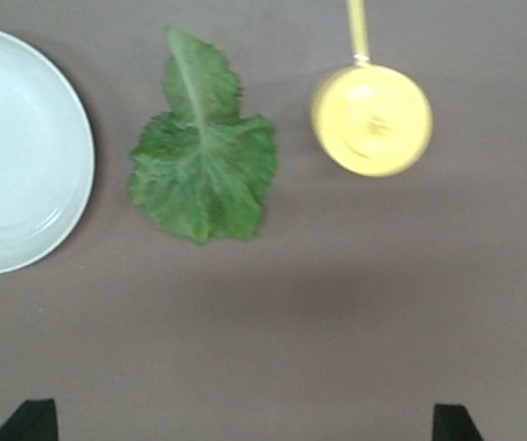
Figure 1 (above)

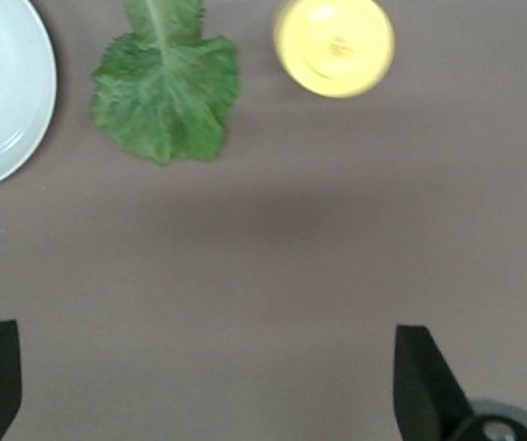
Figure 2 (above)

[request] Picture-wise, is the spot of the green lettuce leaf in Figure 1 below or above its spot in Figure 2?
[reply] Below
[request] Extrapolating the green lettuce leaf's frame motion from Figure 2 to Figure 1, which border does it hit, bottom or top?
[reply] Bottom
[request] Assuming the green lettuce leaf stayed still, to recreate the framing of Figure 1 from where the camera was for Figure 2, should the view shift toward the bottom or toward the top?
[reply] Toward the top
